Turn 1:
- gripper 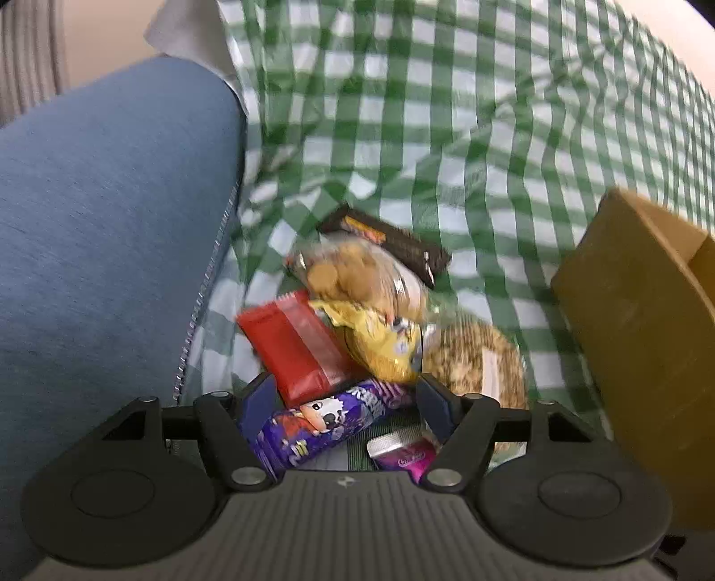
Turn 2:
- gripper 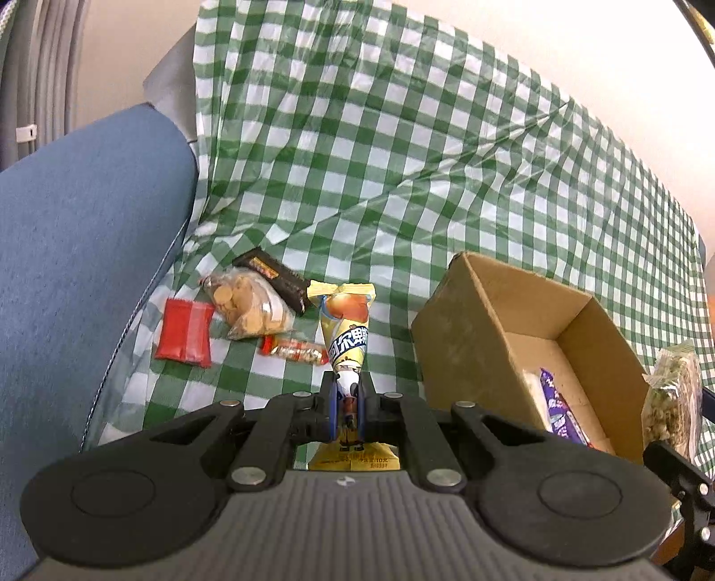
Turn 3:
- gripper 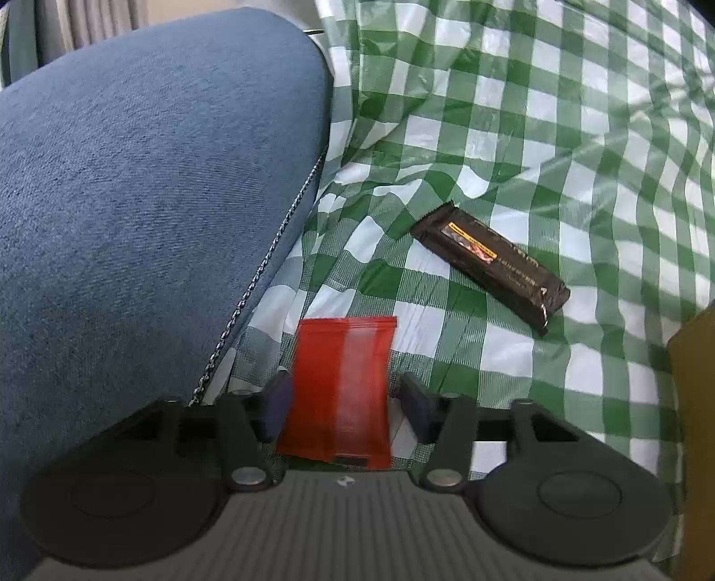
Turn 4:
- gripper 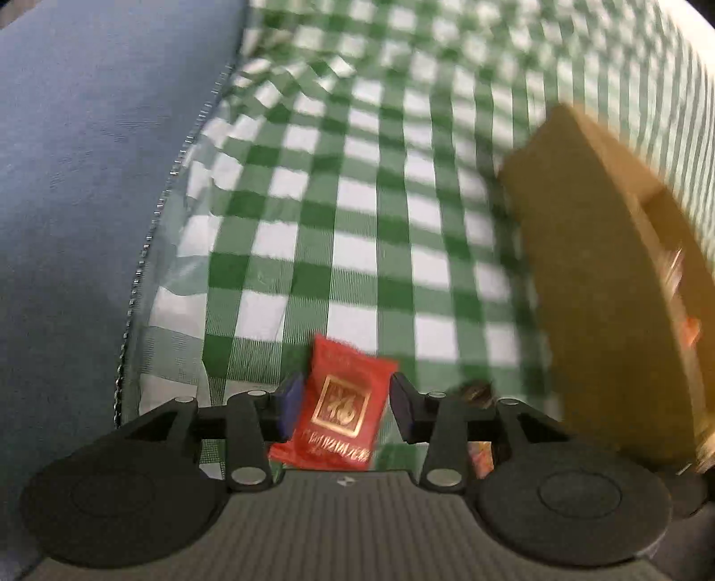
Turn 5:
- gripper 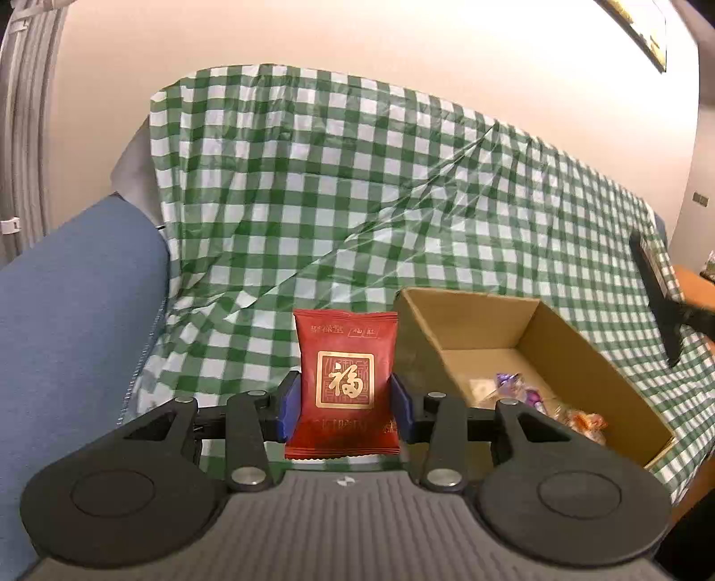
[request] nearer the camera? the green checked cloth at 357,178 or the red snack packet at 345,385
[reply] The red snack packet is closest.
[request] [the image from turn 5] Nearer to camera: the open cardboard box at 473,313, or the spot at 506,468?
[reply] Pretty sure it's the spot at 506,468.
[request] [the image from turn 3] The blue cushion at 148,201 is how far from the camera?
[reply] 85 mm.
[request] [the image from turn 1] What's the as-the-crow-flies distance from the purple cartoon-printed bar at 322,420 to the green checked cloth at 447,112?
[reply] Just about 387 mm.
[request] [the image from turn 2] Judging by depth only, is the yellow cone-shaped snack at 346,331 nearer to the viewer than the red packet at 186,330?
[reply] Yes
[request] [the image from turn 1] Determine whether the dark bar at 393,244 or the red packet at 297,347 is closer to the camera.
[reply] The red packet is in front.
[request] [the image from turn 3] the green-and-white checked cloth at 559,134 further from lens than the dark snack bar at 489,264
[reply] Yes
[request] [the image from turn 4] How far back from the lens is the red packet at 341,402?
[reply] 182 mm.
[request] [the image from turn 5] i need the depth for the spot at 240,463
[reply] It's about 63 mm away.
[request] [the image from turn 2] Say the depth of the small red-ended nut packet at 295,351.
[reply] About 334 mm.
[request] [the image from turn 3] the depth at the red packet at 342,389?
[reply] Estimated at 154 mm.
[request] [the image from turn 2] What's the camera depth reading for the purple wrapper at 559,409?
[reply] Roughly 315 mm from the viewpoint.
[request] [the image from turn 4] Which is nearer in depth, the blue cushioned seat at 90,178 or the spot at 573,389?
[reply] The blue cushioned seat at 90,178 sits closer.
